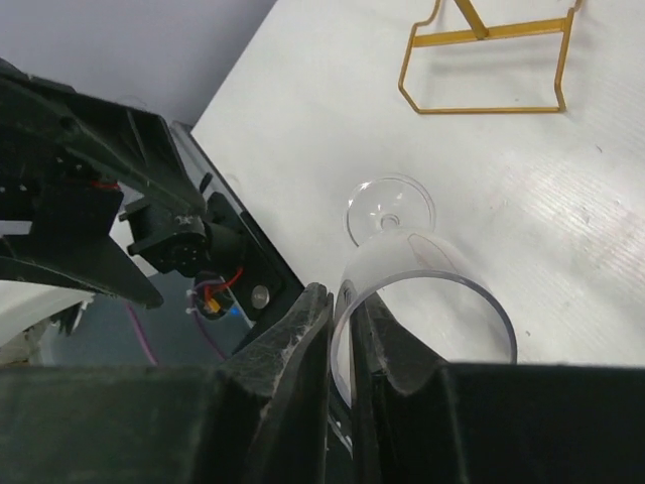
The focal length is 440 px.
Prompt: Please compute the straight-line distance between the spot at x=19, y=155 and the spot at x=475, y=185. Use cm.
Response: 36.0 cm

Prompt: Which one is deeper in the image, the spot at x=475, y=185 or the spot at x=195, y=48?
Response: the spot at x=195, y=48

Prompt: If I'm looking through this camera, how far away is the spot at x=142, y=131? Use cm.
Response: 27.3 cm

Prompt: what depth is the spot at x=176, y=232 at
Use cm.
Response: 47.0 cm

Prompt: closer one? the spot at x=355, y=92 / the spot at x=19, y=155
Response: the spot at x=19, y=155

